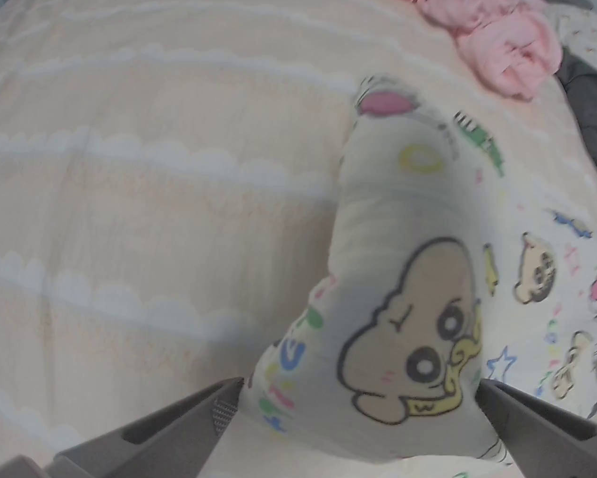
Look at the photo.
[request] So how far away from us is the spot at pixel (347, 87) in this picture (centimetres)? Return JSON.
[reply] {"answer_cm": 15.3}
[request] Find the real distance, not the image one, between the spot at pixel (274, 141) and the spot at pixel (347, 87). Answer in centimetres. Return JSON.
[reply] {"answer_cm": 7.1}
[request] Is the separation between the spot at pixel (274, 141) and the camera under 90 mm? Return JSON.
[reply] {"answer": false}
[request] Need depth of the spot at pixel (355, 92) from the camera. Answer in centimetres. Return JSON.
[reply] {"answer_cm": 15.3}
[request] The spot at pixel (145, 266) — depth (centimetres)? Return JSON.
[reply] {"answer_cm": 10.8}
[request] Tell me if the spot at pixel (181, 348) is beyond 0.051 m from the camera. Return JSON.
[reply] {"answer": true}
